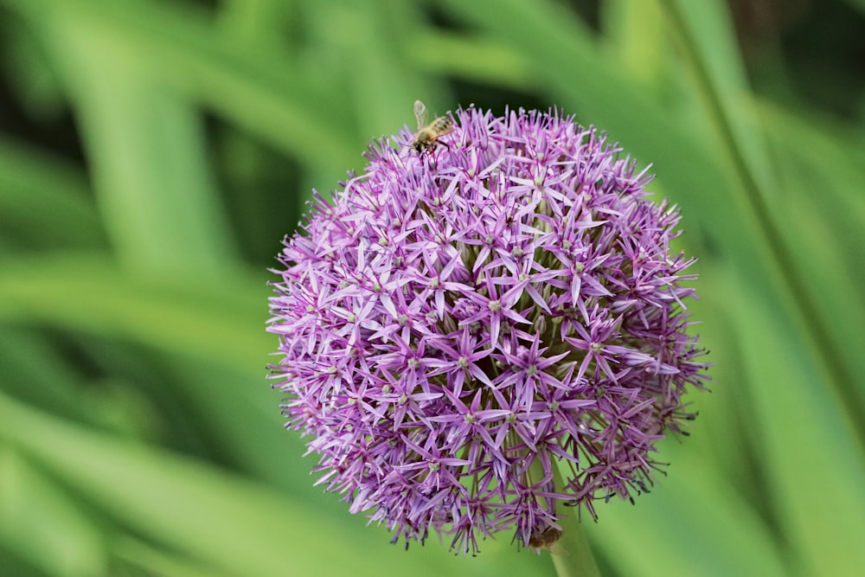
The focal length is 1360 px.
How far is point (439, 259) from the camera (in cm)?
29.1
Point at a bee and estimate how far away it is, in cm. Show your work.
Pixel: (429, 130)
Edge pixels: (423, 103), (427, 150)
Apparent size = sqrt((427 - 423)^2 + (150 - 103)^2) = 47 px
True size: about 1.1 cm
Distance = focal length * true size / apparent size = 1360 * 1.1 / 47 = 31.8 cm
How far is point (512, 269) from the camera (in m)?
0.284
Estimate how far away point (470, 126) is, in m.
0.316
